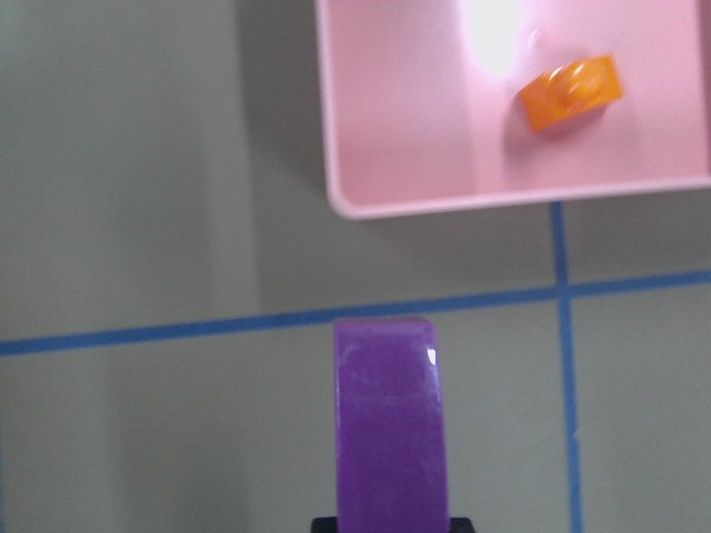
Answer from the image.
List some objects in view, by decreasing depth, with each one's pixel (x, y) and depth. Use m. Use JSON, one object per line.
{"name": "pink plastic tray", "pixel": [422, 113], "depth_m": 0.370}
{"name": "orange plastic block", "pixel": [582, 86], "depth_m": 0.348}

